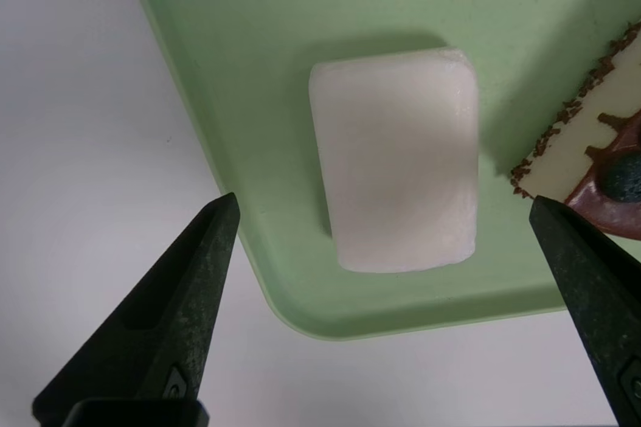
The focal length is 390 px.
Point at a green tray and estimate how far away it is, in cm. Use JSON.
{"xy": [259, 181], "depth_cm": 17.9}
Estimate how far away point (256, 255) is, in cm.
19.1
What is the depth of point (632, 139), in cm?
11.8
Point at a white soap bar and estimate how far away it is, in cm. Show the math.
Pixel: (395, 160)
Endpoints: (388, 54), (417, 270)
Apparent span = sqrt((417 - 388)**2 + (270 - 54)**2) = 218 px
True span ~ 8.4 cm
Distance = focal length * true span / apparent span = 390 * 8.4 / 218 = 15.0 cm
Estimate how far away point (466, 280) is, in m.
0.20
